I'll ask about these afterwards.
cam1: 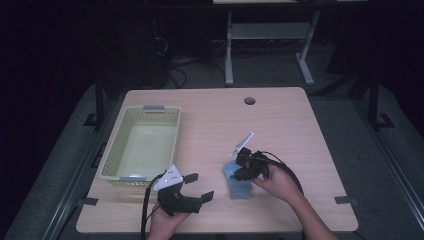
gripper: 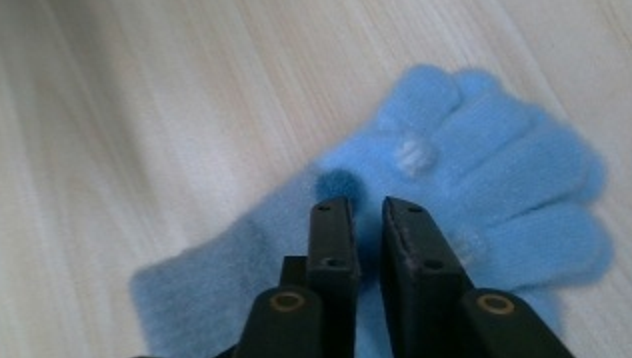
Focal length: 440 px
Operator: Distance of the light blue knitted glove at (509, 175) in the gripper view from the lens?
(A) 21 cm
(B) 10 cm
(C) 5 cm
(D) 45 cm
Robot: (B)
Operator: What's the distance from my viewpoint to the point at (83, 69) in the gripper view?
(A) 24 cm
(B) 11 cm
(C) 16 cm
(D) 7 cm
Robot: (C)
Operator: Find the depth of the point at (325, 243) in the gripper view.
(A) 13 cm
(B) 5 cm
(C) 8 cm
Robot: (C)
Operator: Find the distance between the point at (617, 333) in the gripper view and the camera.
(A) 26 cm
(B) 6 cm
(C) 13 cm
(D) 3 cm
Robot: (C)
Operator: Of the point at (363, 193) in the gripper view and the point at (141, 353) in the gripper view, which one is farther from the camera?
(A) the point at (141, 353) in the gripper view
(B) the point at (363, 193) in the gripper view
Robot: (A)
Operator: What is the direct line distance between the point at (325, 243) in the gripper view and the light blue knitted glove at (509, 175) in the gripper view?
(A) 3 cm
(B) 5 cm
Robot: (B)
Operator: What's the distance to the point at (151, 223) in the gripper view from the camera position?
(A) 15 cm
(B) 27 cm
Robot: (A)
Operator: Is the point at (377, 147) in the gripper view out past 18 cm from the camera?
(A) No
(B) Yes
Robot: (A)
